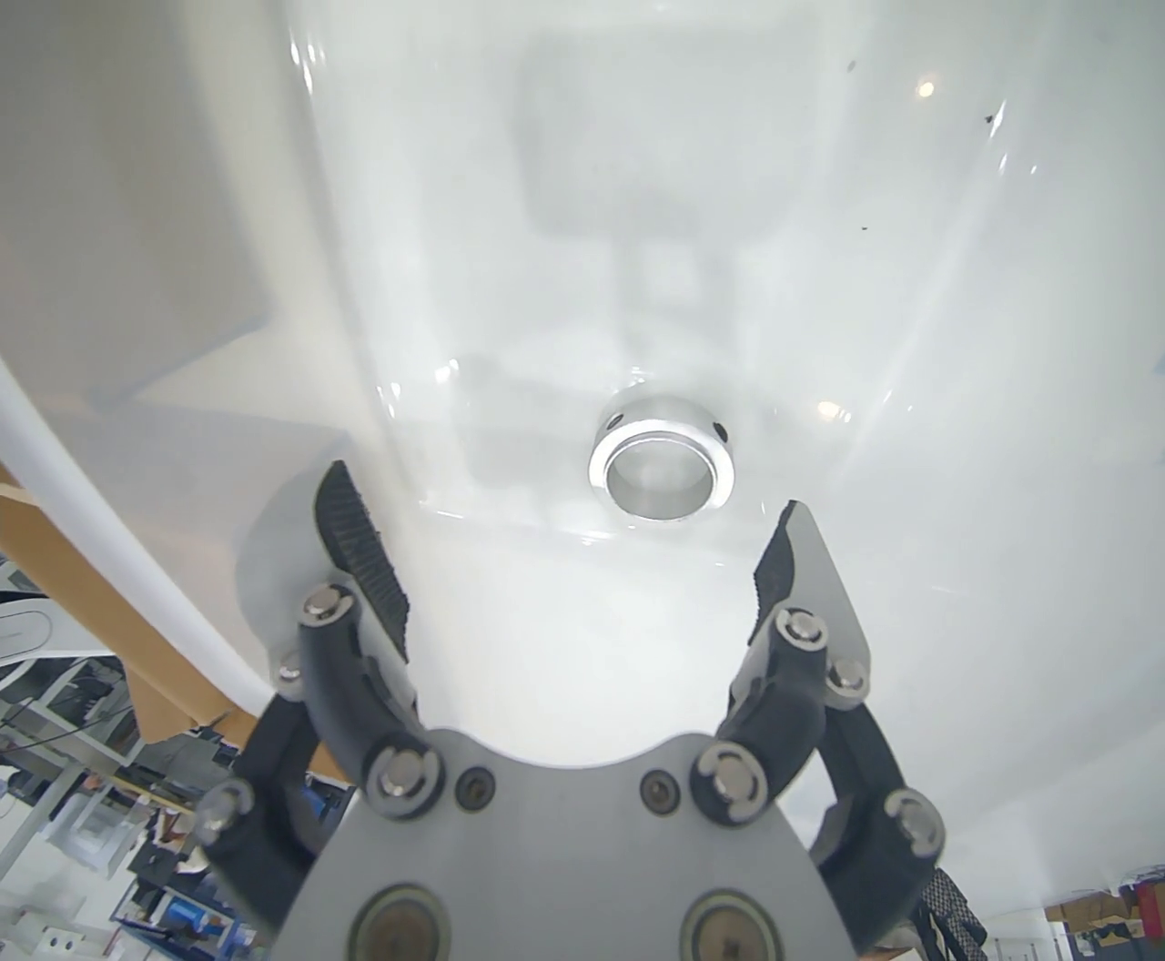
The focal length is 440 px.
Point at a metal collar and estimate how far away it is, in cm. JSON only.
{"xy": [658, 462], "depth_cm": 15.8}
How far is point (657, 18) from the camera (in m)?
0.087
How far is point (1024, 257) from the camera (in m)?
0.098
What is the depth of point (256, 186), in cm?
12.7
